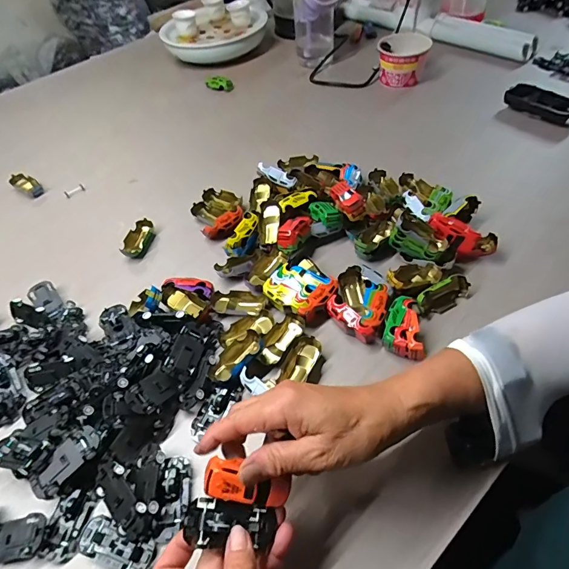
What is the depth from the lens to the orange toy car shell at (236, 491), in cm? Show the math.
Edge pixels: (204, 475), (290, 488)
Real span across the view ≈ 6.4 cm
Span in the image = √((290 − 204)² + (488 − 475)²) = 87 px
Focal length ≈ 400 px
Distance from the camera = focal length × real span ÷ span in the image = 400 × 6.4 ÷ 87 = 29.4 cm
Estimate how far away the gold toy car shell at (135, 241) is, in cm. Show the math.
Edge pixels: (149, 220), (128, 257)
Real span across the view ≈ 6.1 cm
Span in the image = √((149 − 128)² + (257 − 220)²) = 43 px
Distance from the camera = focal length × real span ÷ span in the image = 400 × 6.1 ÷ 43 = 56.7 cm
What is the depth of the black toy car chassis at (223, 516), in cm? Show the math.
Edge pixels: (183, 520), (276, 531)
Real span across the view ≈ 6.7 cm
Span in the image = √((276 − 183)² + (531 − 520)²) = 94 px
Distance from the camera = focal length × real span ÷ span in the image = 400 × 6.7 ÷ 94 = 28.5 cm
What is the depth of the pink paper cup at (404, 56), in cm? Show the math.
Edge pixels: (405, 31), (404, 87)
Real span across the view ≈ 10.6 cm
Span in the image = √((405 − 404)² + (87 − 31)²) = 56 px
Distance from the camera = focal length × real span ÷ span in the image = 400 × 10.6 ÷ 56 = 75.7 cm
